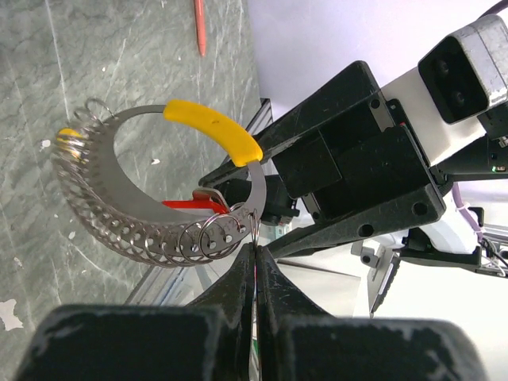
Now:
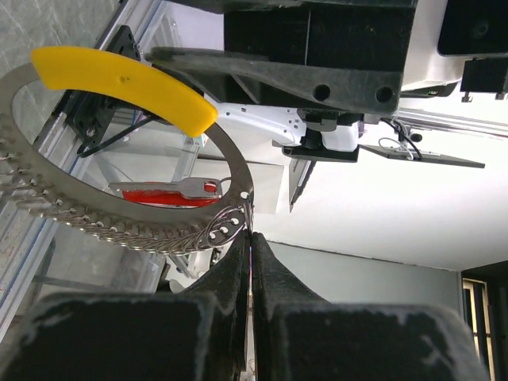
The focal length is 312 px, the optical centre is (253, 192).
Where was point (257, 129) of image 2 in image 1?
hidden
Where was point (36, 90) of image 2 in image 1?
[185, 193]
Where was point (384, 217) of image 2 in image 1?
[487, 346]
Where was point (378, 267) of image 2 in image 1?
out of view
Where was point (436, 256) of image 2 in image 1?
out of view
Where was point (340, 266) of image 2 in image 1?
out of view
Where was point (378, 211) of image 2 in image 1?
[477, 338]
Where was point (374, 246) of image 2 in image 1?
out of view
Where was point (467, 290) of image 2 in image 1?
out of view
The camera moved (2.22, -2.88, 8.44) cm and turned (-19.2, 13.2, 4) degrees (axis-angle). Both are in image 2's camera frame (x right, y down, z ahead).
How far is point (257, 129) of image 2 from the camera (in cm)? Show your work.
In image 1: hidden, so can't triangulate
Depth by eye ≈ 50.0 cm
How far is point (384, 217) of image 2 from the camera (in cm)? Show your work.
In image 1: (487, 346)
Lens distortion: small
With the camera's turn undone = (487, 346) rotated by (19.2, -13.2, -4) degrees = (381, 209)
Shift in y = 209 - 217 = -8 px, too small to triangulate
Depth by eye ≈ 176.2 cm
